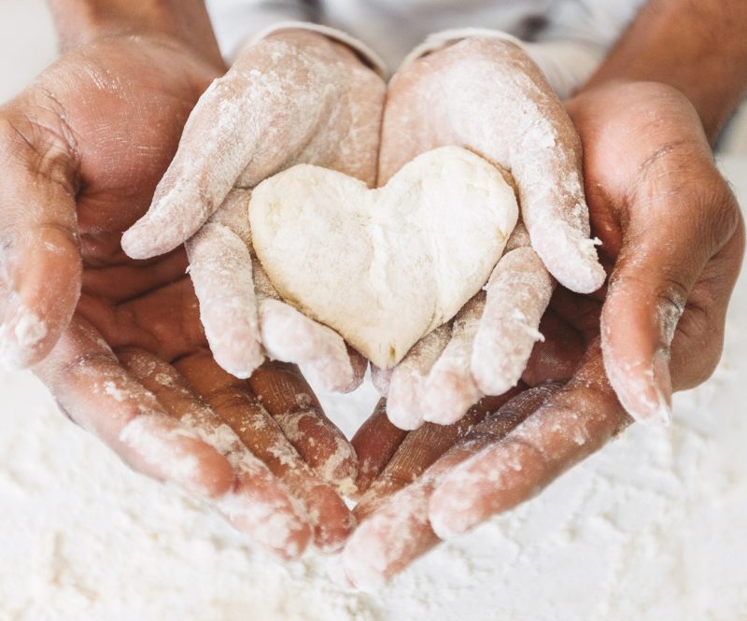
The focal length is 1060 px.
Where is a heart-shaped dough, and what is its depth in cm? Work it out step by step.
Pixel: (384, 246)
Edge pixels: (260, 261), (514, 225)
Size in pixels = sqrt((514 - 260)^2 + (261 - 225)^2) = 257 px
Actual size ≈ 7.3 cm
Distance = focal length * actual size / size in pixels = 1060 * 7.3 / 257 = 30.1 cm
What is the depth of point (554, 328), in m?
0.322
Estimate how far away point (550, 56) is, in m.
0.396
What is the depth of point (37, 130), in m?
0.294
